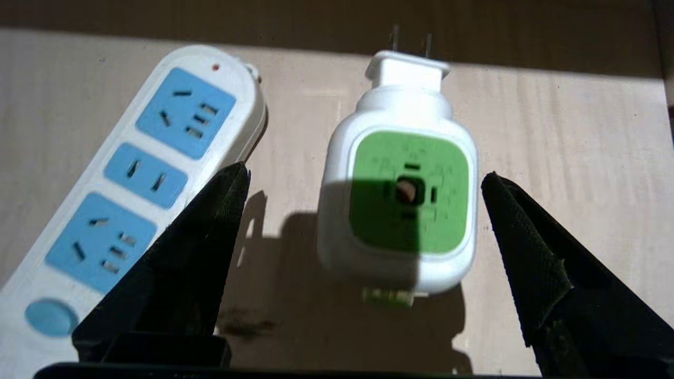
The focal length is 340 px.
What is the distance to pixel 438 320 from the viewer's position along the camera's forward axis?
0.182 meters

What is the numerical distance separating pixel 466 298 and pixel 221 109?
0.531 feet

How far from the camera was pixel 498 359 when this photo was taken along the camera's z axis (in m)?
0.178

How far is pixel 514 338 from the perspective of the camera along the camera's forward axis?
181mm

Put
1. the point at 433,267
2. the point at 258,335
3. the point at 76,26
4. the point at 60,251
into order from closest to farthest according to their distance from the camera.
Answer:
the point at 433,267, the point at 60,251, the point at 258,335, the point at 76,26

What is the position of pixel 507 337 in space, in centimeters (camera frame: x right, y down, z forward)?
(9.1, 8.0, 18.1)

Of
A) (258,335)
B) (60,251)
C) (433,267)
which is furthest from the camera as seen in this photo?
(258,335)

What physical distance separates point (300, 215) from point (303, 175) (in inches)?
0.91

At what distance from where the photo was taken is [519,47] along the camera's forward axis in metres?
0.217

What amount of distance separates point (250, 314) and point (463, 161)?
0.438 feet

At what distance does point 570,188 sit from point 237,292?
20.1cm

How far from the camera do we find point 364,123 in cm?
11.5

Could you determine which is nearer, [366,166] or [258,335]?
[366,166]

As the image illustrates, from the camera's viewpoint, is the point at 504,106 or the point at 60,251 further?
the point at 504,106

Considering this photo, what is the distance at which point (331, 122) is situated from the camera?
0.204 m

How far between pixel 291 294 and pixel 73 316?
3.80 inches

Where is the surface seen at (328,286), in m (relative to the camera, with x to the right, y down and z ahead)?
(-0.005, 0.052, 0.184)

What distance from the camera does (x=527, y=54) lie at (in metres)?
0.216

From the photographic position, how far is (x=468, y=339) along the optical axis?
7.09 inches

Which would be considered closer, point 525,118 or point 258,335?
point 258,335

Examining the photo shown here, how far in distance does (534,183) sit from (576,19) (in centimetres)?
11.8

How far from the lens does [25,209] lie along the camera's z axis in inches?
7.08

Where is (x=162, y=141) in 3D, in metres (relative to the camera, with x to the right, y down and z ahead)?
(-0.083, -0.022, 0.160)
